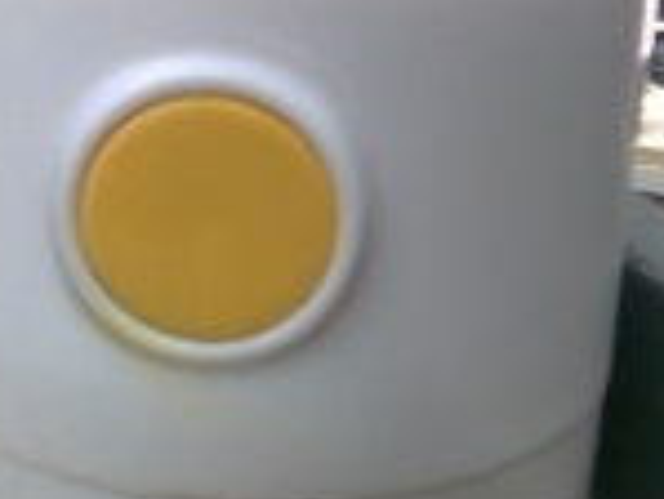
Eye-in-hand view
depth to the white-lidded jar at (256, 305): 2.3 inches
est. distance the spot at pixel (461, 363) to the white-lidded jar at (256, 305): 0.6 inches
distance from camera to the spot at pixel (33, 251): 2.3 inches
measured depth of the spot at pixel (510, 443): 2.8 inches
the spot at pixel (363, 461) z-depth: 2.5 inches
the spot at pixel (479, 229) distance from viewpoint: 2.5 inches
